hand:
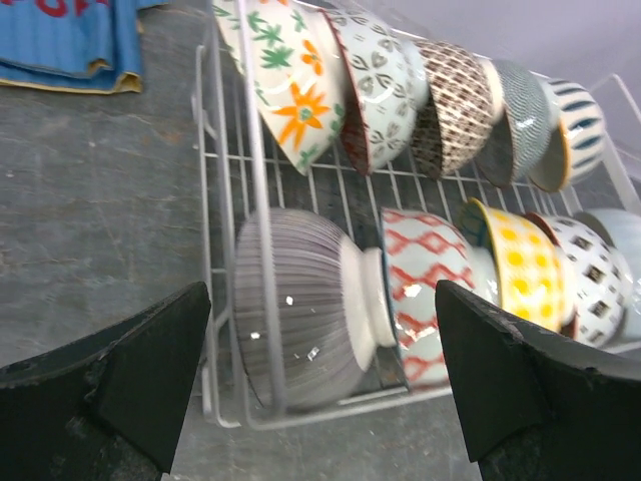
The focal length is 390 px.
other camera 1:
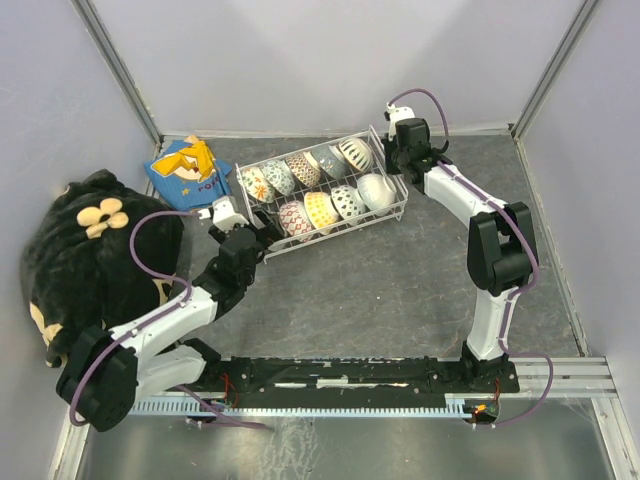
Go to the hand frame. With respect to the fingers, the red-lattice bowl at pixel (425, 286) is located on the right.
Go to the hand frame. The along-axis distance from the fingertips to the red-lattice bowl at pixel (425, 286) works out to 2.1 centimeters.
